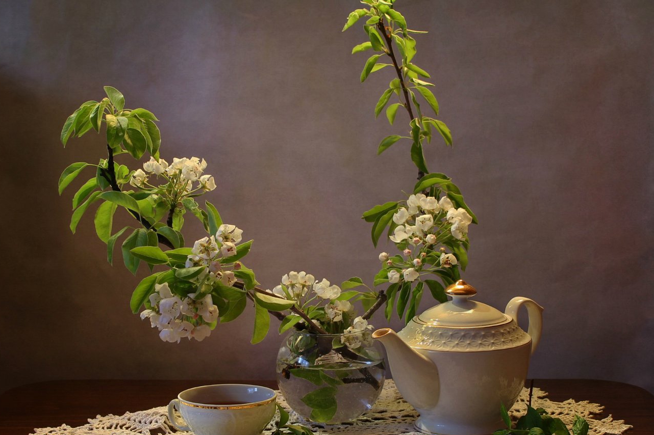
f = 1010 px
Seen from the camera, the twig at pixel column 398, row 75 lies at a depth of 1.5 m.
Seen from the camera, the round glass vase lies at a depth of 1.4 m.
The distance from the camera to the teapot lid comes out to 1.4 m.
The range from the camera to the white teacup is 1.3 m.
